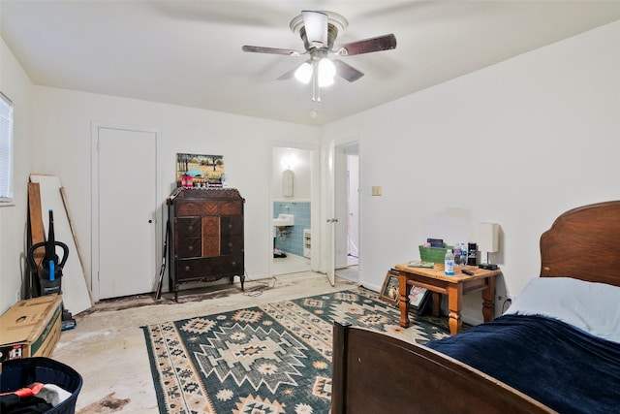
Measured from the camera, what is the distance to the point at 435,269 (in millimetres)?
2943

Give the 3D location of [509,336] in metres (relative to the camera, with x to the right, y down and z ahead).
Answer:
(1.05, 0.68, 1.64)

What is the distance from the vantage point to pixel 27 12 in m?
2.07

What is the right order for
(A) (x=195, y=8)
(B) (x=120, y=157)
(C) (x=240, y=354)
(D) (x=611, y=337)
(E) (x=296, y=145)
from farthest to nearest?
(E) (x=296, y=145)
(B) (x=120, y=157)
(C) (x=240, y=354)
(A) (x=195, y=8)
(D) (x=611, y=337)

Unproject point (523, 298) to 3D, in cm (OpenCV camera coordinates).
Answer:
(150, 64, 218)

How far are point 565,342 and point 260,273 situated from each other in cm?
388

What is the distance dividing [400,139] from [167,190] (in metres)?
3.12

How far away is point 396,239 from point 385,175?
85 cm

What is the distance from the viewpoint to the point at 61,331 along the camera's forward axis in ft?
9.45

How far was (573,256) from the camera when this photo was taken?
231 cm

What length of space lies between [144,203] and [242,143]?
1585 mm

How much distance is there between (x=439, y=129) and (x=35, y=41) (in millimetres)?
3733

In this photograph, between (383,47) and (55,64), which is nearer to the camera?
(383,47)

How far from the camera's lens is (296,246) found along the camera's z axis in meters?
6.82

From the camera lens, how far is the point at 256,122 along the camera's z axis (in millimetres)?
4777

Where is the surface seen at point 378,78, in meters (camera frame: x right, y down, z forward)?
(0.70, -1.31, 3.17)

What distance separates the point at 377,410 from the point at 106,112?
168 inches

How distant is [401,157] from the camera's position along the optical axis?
3.86 meters

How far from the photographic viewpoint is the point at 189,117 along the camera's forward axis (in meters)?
4.29

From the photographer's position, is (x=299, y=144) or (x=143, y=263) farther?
(x=299, y=144)

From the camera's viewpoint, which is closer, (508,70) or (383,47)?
(383,47)

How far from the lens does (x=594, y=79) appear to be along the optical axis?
7.49 ft

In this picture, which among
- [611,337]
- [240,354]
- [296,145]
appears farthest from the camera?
[296,145]
